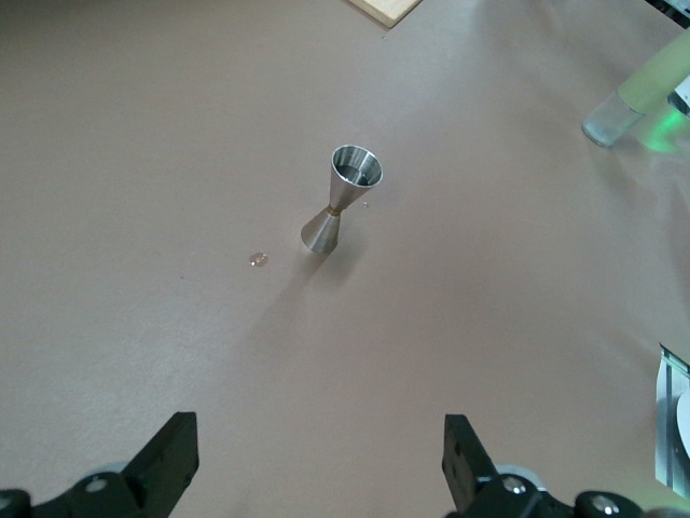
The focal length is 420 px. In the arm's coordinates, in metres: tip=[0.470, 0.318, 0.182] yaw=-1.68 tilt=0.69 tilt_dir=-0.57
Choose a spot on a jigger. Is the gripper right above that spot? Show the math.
Jigger: at (356, 167)
Spot straight below the gripper: (254, 461)
Gap right in the picture ~ 0.057 m
Gap up in the picture ~ 0.239 m
Picture right, in the arm's axes = (cos(yaw), sin(yaw)) = (cos(-1.68), sin(-1.68)) = (-0.109, -0.994)
Picture up, in the arm's axes = (-sin(yaw), cos(yaw)) = (0.994, -0.109)
Move = gap right * picture right + gap up * picture up = 0.057 * (-0.109, -0.994) + 0.239 * (0.994, -0.109) = (0.231, -0.083) m
New position = tip + move = (0.470, 0.318) + (0.231, -0.083) = (0.701, 0.235) m
Distance to move = sqrt(0.231**2 + (-0.083)**2) = 0.245 m
Lined up (within 0.02 m)? 0.245 >= 0.02, so no
